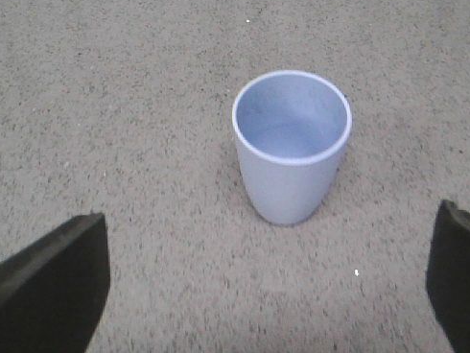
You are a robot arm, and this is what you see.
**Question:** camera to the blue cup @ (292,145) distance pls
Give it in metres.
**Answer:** About 0.375 metres

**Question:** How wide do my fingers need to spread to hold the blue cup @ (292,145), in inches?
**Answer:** About 2.8 inches

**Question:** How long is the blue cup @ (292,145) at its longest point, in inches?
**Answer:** About 4.5 inches

